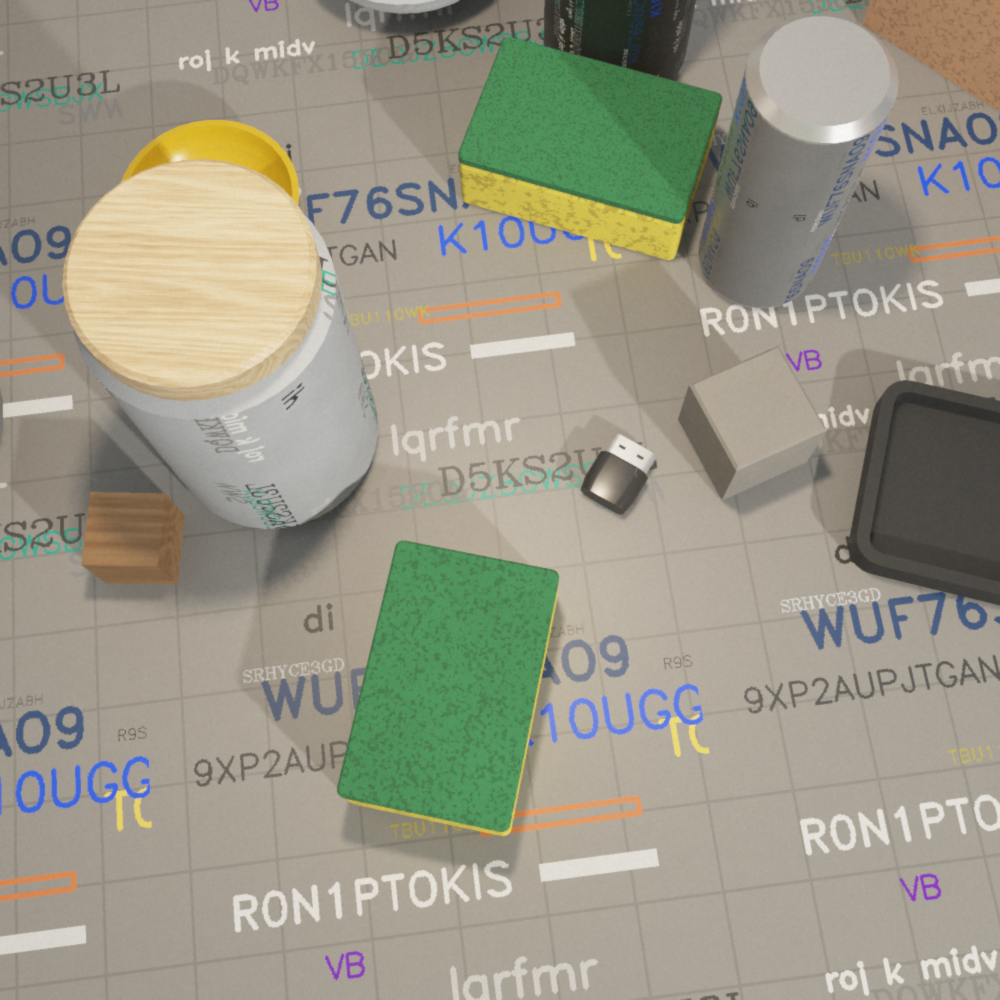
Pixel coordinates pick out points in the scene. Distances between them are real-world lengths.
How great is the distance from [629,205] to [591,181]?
19 mm

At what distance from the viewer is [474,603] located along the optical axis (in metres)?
0.48

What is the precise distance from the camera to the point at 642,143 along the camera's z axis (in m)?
0.54

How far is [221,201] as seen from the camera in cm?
40.2

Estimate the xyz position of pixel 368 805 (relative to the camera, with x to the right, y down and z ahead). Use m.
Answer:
(-0.050, 0.116, 0.473)

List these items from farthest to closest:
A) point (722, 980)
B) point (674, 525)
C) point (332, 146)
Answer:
point (332, 146), point (674, 525), point (722, 980)

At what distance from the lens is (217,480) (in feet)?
1.51

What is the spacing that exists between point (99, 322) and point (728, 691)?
278mm

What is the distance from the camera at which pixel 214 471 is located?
451 millimetres

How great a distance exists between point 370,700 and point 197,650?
0.09 meters

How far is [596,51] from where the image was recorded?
1.793ft

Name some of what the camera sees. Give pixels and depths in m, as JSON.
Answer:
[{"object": "sponge", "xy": [587, 147], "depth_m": 0.535}, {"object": "jar", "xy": [224, 339], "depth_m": 0.387}]

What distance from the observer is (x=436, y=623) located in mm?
476

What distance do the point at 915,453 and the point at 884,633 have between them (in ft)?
0.26

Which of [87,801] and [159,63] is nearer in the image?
[87,801]

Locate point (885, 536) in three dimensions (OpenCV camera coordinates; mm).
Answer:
(160, 15, 517)

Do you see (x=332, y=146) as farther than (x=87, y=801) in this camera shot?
Yes

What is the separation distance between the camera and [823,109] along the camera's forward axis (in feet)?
1.40
